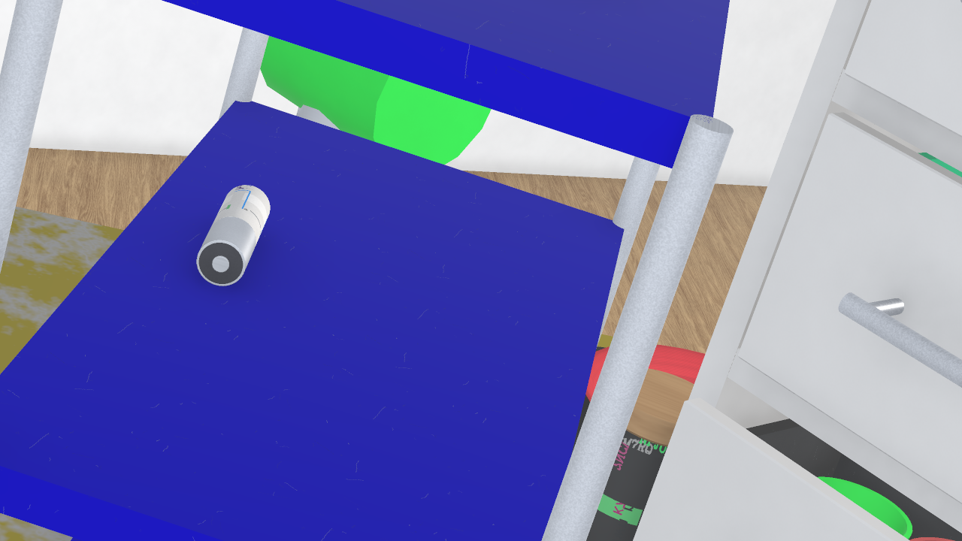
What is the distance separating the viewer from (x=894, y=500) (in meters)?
1.235

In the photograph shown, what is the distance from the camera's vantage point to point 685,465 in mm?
1132

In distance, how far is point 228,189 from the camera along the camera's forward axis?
41.36 inches

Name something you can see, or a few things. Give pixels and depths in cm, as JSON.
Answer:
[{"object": "battery", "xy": [233, 235], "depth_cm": 95.0}]

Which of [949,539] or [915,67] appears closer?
[915,67]

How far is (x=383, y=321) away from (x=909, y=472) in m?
0.292

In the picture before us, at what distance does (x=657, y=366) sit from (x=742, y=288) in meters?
0.369

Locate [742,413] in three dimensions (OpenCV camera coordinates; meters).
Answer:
(0.140, 0.077, 1.195)

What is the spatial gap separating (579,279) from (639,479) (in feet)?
0.629

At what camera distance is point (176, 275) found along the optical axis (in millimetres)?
948

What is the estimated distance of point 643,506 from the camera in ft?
4.049

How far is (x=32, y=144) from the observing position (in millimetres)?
3766

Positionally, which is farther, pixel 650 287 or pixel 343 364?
pixel 343 364

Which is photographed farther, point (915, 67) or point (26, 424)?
point (915, 67)

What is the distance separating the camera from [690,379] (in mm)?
1521

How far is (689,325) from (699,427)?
2.793 metres

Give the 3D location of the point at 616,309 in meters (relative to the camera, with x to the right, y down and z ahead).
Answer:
(0.235, 0.068, 3.872)

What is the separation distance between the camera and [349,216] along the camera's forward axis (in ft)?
3.492
